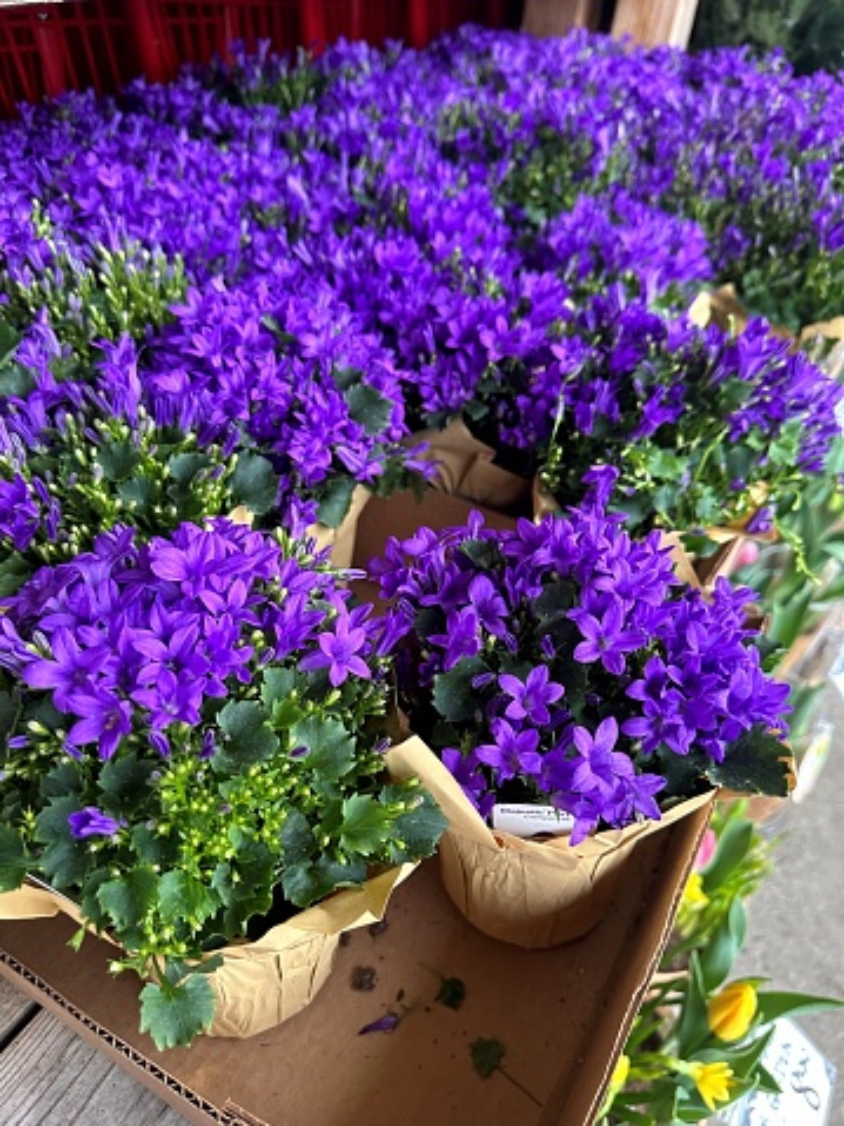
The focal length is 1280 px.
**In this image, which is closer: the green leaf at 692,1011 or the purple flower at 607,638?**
Looks like the purple flower.

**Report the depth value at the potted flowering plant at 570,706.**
54.7 centimetres.

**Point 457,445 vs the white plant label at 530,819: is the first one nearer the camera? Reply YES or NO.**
NO

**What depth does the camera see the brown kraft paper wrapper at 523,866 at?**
About 57.7 centimetres.

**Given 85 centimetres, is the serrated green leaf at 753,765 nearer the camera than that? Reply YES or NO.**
YES

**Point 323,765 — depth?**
Looks like 51.5 centimetres.

